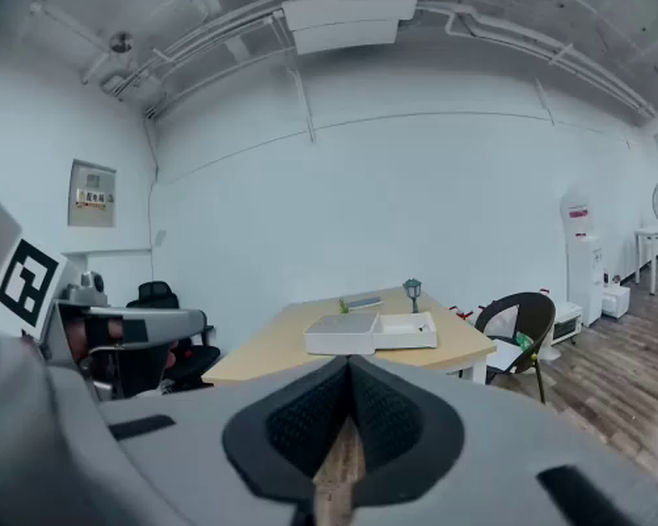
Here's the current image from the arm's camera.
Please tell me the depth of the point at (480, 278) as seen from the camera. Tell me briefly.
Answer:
Relative to the camera, the point at (480, 278) sits at a depth of 4.4 ft.
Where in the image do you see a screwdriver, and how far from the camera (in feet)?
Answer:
I can't see the screwdriver here.
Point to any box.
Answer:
(366, 332)
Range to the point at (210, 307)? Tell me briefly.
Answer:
The point at (210, 307) appears at a camera distance of 5.7 ft.
